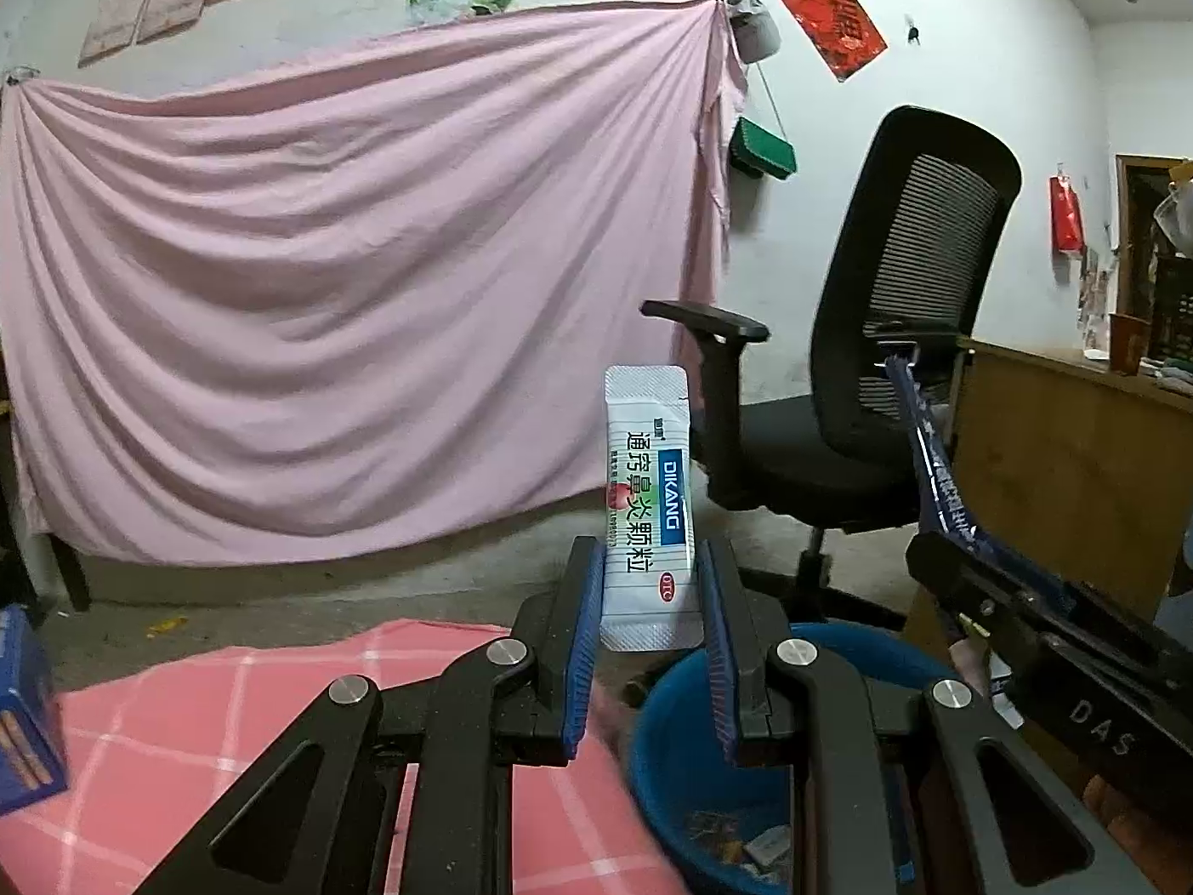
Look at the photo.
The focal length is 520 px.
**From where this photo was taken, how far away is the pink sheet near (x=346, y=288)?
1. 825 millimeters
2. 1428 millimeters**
1

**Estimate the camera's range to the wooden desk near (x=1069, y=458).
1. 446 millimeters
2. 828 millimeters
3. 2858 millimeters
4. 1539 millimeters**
1

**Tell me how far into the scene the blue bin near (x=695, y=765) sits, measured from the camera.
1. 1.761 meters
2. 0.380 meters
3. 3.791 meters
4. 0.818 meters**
2

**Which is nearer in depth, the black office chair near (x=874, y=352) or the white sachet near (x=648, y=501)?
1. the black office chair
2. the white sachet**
2

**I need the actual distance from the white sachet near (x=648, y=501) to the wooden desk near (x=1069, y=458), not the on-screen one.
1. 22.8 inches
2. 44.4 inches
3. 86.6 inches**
1

